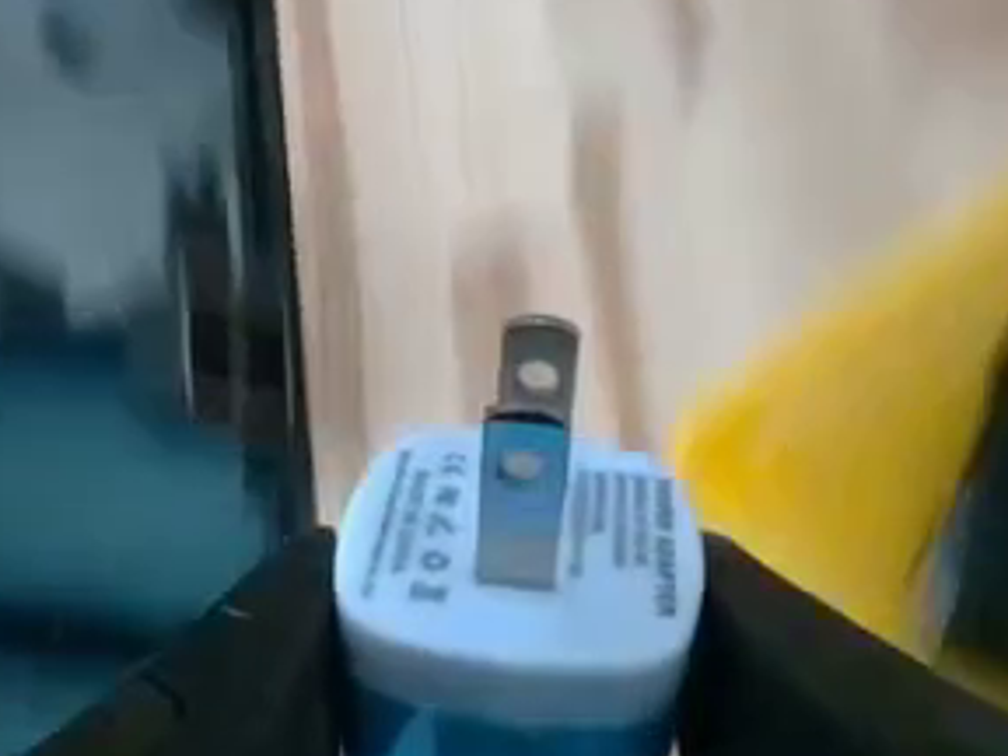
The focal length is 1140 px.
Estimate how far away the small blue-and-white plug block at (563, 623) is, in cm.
8.5
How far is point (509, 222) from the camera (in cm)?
31.8
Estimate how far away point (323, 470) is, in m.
0.338
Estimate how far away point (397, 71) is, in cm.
34.8
